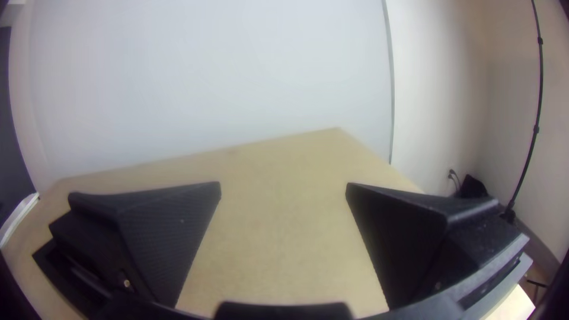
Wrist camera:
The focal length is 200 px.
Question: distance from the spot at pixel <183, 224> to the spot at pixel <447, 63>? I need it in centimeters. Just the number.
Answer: 113.1

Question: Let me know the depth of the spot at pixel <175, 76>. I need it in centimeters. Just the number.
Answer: 57.0

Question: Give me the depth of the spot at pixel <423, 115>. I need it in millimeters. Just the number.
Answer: 782

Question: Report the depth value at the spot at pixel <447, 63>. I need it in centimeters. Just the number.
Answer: 71.4

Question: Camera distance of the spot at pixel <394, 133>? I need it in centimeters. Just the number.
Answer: 78.2

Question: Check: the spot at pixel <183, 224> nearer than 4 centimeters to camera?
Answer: Nope.

